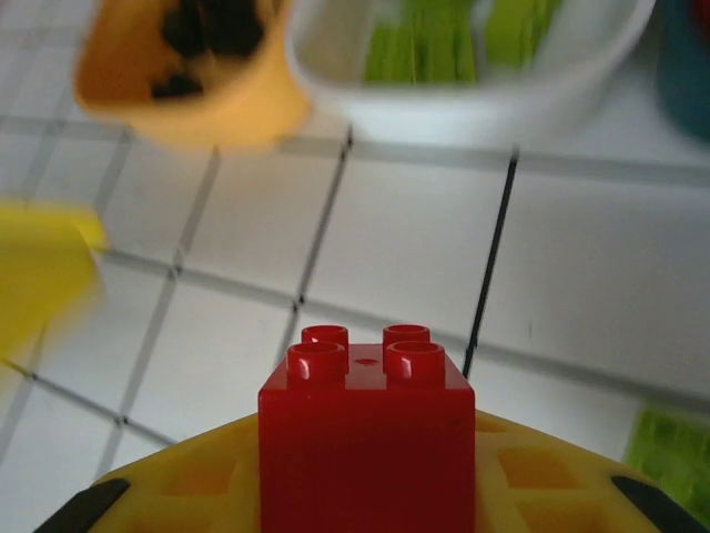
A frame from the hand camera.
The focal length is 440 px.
Input: what is distance between the red brick located at [366, 433] and pixel [111, 293]
[a] 0.524 m
[b] 0.178 m
[c] 0.899 m
[d] 0.305 m
Output: d
Input: Distance of the red brick located at [366, 433] from the lens?
[a] 0.059 m
[b] 0.113 m
Output: a
Input: Depth estimate for pixel [678, 46], please.
[a] 0.072 m
[b] 0.158 m
Output: b
Input: For this image, determine the depth of pixel [570, 368].
[a] 0.193 m
[b] 0.380 m
Output: a
